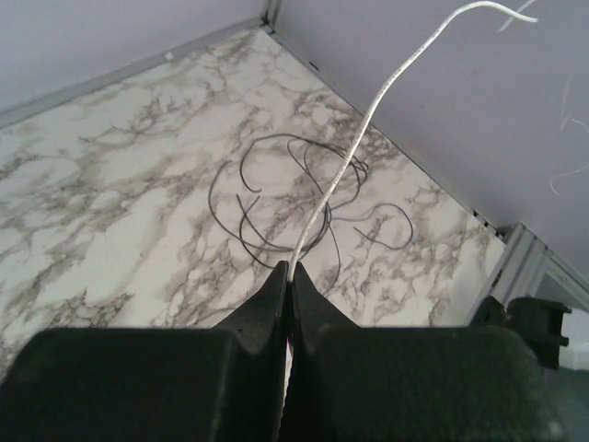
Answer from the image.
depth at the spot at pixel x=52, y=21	507mm
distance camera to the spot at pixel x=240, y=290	513mm
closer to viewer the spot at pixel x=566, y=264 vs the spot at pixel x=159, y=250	the spot at pixel x=159, y=250
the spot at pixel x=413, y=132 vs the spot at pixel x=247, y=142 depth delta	161mm
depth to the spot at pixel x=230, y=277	519mm
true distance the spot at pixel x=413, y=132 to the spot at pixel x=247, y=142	389mm
